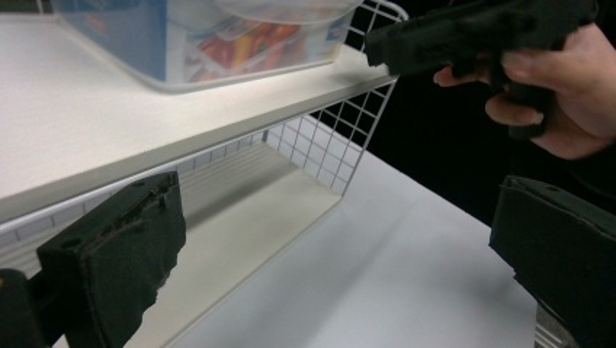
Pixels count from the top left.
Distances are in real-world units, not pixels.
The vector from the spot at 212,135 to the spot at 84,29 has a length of 0.110 m.
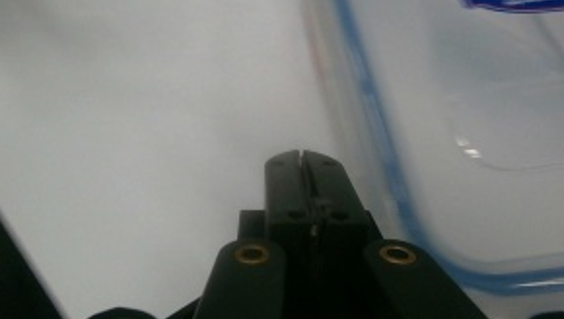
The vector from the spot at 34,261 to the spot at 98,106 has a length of 0.077 m.
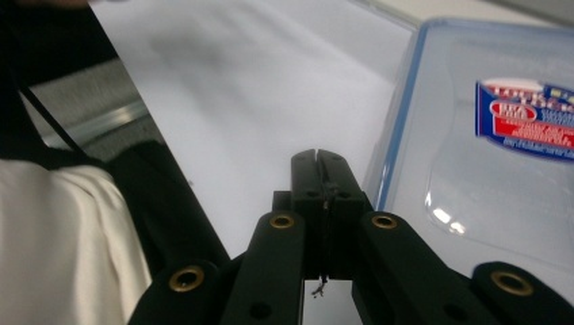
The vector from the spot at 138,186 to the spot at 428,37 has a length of 0.228 m.
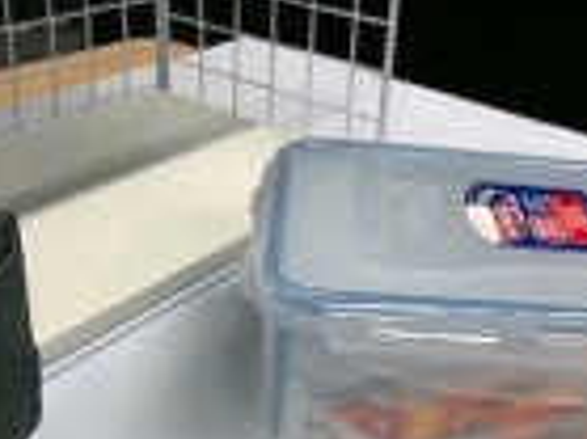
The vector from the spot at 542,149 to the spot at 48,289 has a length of 0.321 m.
